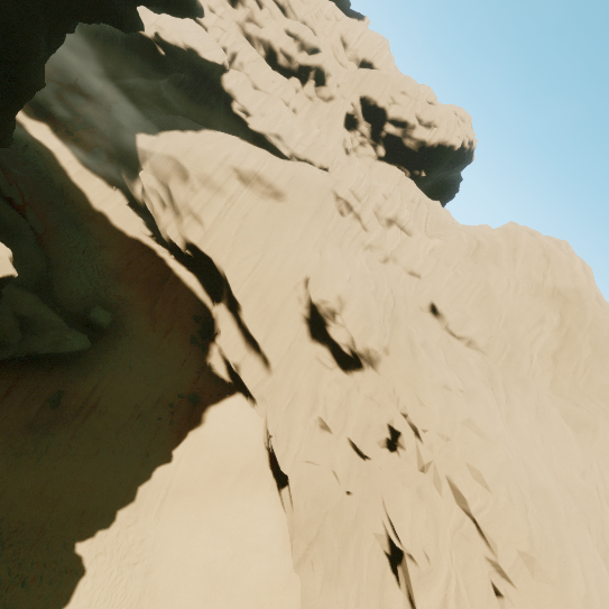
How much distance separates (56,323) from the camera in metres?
16.5

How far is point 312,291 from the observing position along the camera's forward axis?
2323cm

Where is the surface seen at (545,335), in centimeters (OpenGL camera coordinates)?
(1675, -217, -2517)

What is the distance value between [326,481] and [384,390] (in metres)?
6.17

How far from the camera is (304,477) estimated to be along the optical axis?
19313mm

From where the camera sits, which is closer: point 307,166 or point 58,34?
point 58,34

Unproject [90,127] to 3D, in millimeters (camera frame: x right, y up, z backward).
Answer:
(-17890, 14807, -29581)

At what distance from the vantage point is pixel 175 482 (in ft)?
61.9

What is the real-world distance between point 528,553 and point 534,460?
5118 mm

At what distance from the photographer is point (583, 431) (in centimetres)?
2156

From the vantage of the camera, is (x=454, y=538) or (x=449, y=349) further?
(x=449, y=349)

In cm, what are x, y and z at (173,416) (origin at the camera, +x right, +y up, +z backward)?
(-768, -654, -2098)

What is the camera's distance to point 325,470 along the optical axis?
1970 centimetres

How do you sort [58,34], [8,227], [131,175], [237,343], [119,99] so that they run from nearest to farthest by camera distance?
[58,34]
[8,227]
[237,343]
[131,175]
[119,99]

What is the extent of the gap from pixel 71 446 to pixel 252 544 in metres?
9.77

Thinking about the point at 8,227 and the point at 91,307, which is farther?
the point at 91,307

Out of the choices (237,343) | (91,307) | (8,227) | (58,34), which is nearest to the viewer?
(58,34)

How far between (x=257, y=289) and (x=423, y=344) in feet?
38.3

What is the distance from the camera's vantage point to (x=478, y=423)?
63.3 feet

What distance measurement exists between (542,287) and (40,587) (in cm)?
3326

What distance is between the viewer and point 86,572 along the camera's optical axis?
573 inches

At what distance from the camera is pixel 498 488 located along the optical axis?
17.4 metres

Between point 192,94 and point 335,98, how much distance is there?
45.8 ft
